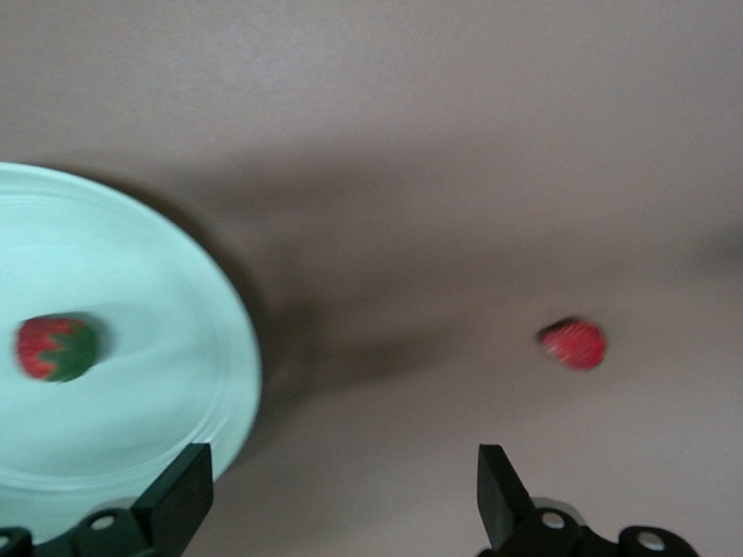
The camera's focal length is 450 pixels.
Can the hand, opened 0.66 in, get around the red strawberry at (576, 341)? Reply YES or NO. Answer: NO
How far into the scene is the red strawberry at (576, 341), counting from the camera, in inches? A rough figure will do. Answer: About 11 in.
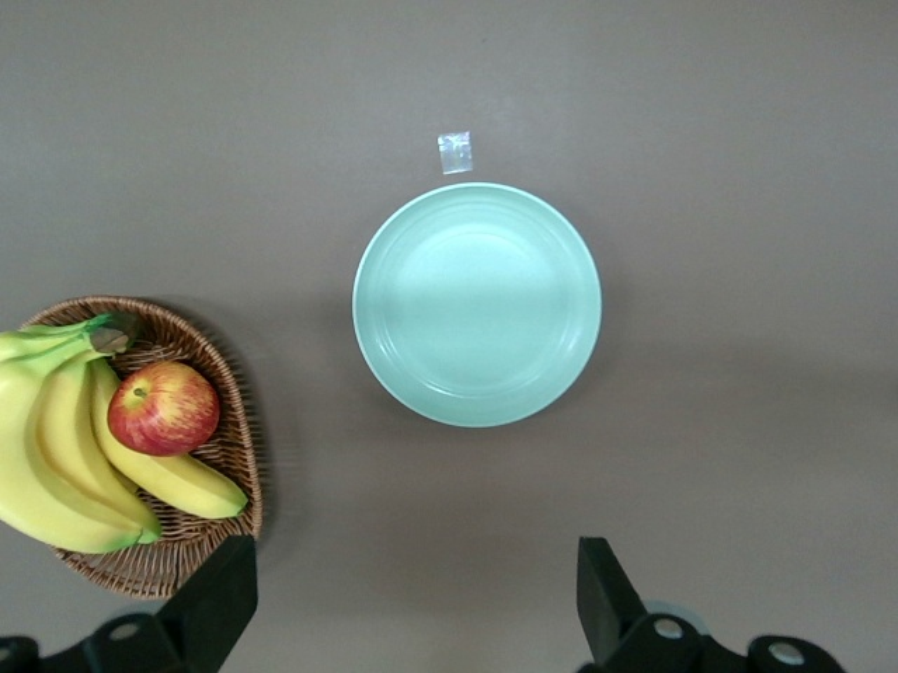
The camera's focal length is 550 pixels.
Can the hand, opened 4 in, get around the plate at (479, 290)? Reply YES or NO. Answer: NO
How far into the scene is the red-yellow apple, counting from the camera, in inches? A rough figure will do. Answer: About 16 in.
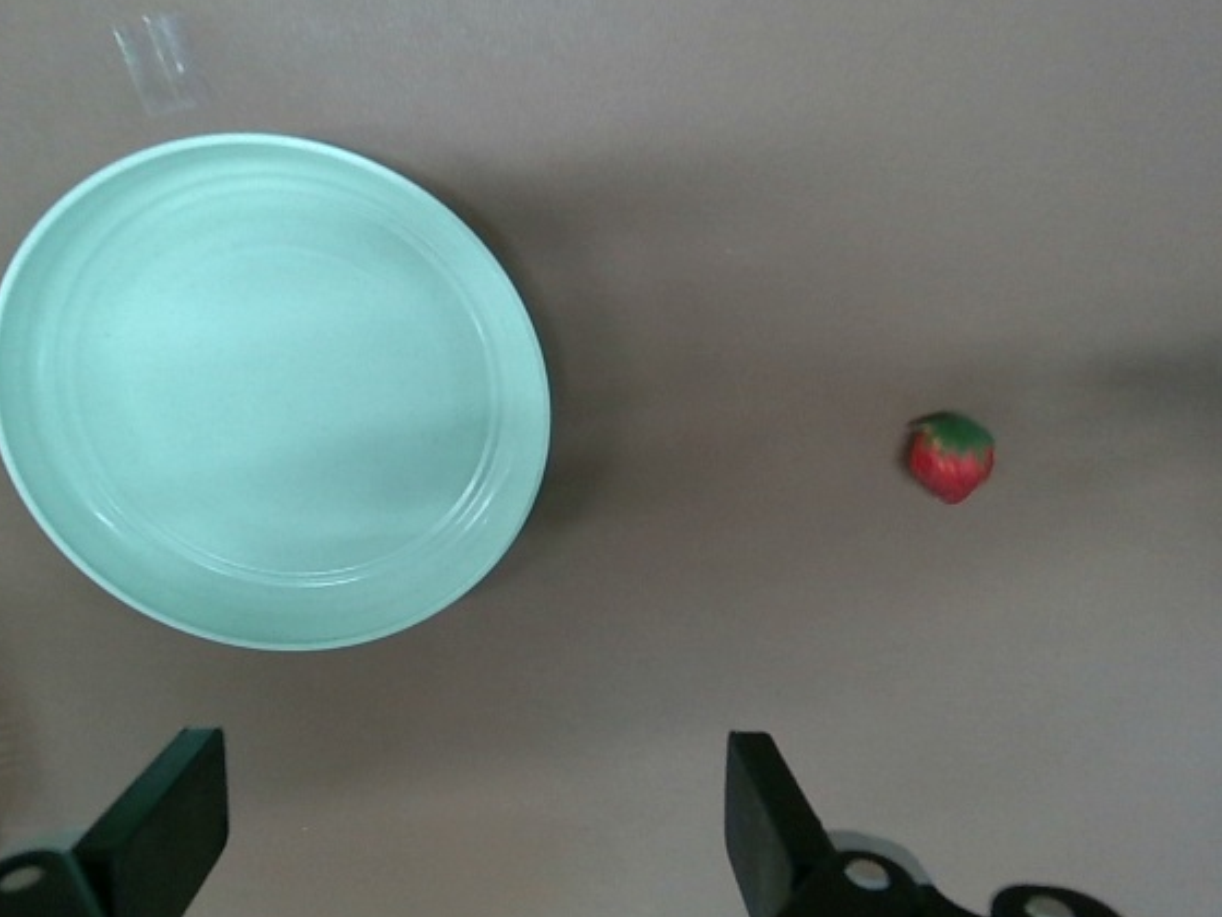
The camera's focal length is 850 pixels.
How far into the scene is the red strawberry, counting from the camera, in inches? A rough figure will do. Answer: About 13 in.
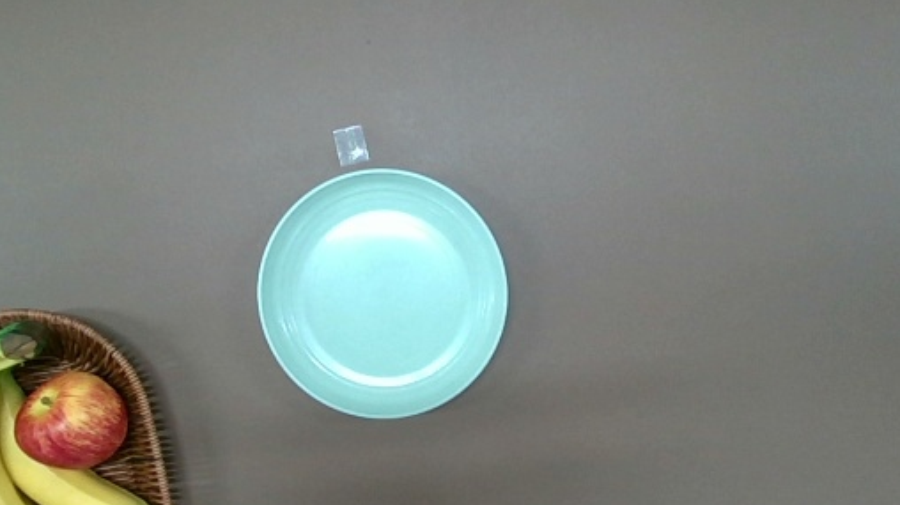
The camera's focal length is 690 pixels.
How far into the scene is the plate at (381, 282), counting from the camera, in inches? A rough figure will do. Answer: About 22 in.
